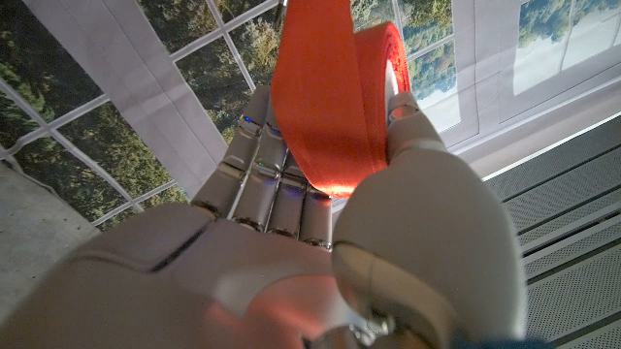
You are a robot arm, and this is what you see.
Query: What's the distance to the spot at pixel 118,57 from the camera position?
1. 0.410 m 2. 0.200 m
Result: 1.
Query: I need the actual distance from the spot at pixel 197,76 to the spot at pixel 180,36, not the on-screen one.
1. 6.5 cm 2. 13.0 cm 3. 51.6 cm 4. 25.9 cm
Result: 1.
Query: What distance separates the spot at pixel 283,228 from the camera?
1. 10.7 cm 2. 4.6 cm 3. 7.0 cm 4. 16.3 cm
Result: 1.
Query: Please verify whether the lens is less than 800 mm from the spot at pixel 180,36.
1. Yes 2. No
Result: 1.
